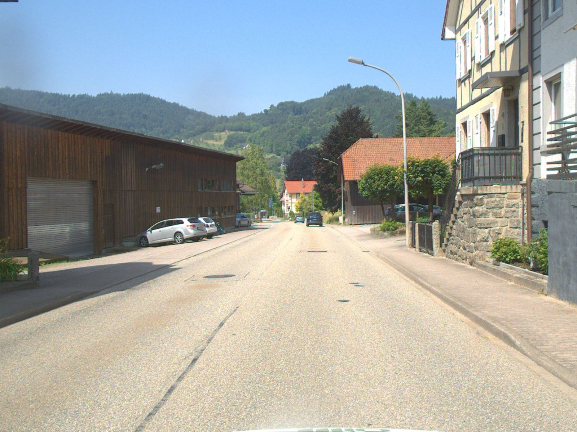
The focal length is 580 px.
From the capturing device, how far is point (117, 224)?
37.5 m

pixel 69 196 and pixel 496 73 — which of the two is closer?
pixel 496 73

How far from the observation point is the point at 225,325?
799cm

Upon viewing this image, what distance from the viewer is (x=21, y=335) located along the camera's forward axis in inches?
328

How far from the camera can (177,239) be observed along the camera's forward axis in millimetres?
35349

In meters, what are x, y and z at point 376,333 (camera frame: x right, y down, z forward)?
(1.14, 1.46, 7.52)

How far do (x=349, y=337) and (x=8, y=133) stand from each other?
2559cm

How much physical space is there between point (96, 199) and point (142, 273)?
20.6m

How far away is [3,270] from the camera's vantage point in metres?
12.6

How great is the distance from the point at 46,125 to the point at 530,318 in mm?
27969

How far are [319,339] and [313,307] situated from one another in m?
2.40

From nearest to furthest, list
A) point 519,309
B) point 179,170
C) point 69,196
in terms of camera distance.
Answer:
point 519,309 → point 69,196 → point 179,170

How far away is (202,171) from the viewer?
51.8 metres

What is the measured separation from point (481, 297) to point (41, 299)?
8068 mm

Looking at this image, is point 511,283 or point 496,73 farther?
point 496,73

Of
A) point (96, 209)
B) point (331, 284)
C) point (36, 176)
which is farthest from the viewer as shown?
point (96, 209)

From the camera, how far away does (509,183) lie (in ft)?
47.6

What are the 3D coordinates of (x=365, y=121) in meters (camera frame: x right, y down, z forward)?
(10.23, -11.87, 76.53)

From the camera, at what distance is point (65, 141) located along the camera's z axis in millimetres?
32323

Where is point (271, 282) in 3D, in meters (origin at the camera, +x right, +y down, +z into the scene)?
(-0.37, 1.40, 12.91)

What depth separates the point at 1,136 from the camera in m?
27.4

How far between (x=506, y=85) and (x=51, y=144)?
79.0 ft
